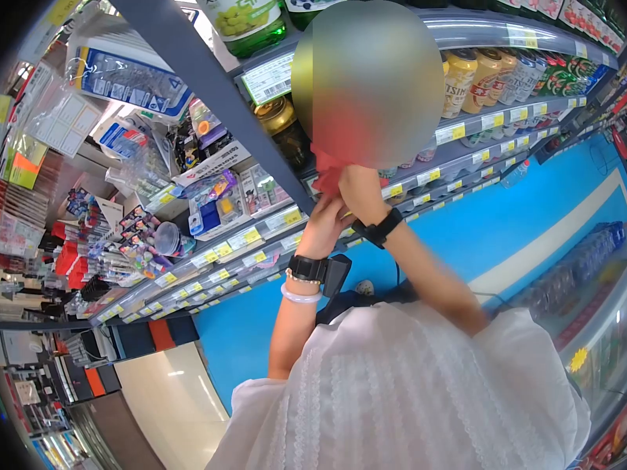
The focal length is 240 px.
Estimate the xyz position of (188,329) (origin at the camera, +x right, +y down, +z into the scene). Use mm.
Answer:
(-961, 701, 1544)

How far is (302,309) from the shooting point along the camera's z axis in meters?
0.391

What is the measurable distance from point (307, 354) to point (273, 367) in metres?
0.125

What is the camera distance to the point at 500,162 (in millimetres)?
910

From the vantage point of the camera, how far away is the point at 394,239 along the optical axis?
348mm

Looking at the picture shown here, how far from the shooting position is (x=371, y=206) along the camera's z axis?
13.52 inches

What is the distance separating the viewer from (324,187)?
39.9 centimetres

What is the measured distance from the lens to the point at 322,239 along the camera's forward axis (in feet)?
1.244

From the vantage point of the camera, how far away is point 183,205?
0.586 m

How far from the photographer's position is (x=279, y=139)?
13.28 inches

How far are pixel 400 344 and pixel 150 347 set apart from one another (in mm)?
1487

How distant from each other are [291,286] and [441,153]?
1.984 feet

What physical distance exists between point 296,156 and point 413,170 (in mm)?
409

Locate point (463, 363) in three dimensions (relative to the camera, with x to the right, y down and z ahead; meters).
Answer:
(0.148, 0.129, 0.181)

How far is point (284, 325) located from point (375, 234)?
212 mm

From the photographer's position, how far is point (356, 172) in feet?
1.066

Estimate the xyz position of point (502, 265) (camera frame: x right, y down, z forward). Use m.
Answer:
(1.888, 0.290, 1.864)
